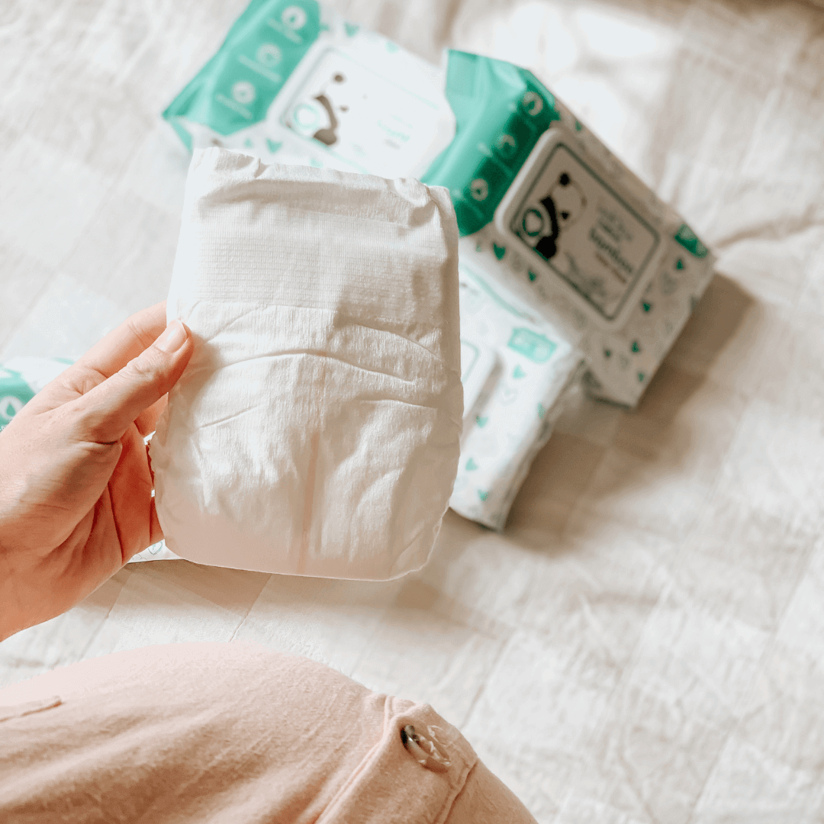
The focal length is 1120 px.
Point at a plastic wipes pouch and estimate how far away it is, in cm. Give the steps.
Position in the image: (568, 224)
Edges: (447, 65), (665, 355)
Size in the image = sqrt((665 - 447)**2 + (355 - 65)**2) = 363 px
Real size ~ 19.0 cm
Distance = focal length * real size / size in the image = 1120 * 19.0 / 363 = 58.6 cm
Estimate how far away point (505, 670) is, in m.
0.594
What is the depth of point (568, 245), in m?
0.588
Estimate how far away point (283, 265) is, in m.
0.429
